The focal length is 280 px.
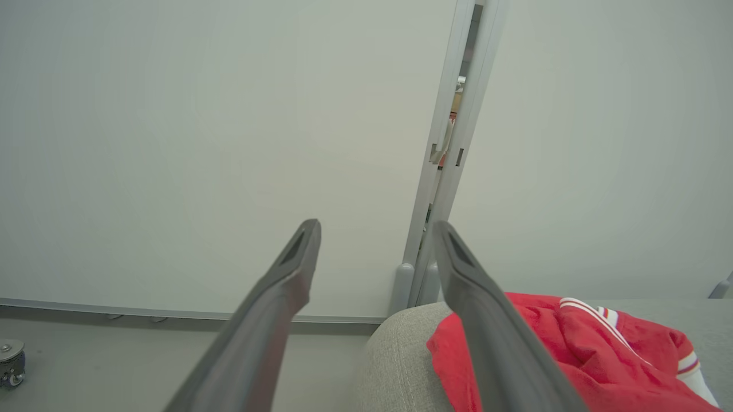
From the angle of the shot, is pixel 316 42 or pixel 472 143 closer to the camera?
pixel 316 42

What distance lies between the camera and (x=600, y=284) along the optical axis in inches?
28.62

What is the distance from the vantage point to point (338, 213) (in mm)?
581

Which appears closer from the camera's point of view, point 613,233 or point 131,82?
point 131,82

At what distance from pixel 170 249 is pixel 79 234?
18.0 centimetres

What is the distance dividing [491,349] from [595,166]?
0.714m

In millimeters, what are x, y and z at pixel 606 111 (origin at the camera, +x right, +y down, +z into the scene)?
(475, -231, 535)

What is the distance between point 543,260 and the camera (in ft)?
2.227

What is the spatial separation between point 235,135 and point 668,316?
74.9 centimetres

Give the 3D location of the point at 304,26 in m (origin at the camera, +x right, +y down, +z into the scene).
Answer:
(-0.101, -0.322, 0.439)

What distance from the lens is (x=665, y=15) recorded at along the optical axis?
0.464 metres

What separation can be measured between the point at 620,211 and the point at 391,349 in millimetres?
678

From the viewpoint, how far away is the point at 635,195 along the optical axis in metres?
0.622

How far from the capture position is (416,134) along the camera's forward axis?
0.530 meters

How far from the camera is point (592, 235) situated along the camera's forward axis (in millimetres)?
658

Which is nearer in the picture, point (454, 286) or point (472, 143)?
point (454, 286)

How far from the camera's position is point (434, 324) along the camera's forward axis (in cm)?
32.4

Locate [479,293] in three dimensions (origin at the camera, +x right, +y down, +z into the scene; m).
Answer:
(0.030, 0.018, 0.075)

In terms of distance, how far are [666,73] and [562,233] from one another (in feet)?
1.215

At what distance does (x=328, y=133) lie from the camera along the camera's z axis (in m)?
0.514

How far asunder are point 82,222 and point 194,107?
0.345 metres

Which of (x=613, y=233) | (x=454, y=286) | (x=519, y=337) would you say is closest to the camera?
(x=519, y=337)

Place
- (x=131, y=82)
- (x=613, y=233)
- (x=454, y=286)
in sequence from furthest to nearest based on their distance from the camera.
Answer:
1. (x=613, y=233)
2. (x=131, y=82)
3. (x=454, y=286)
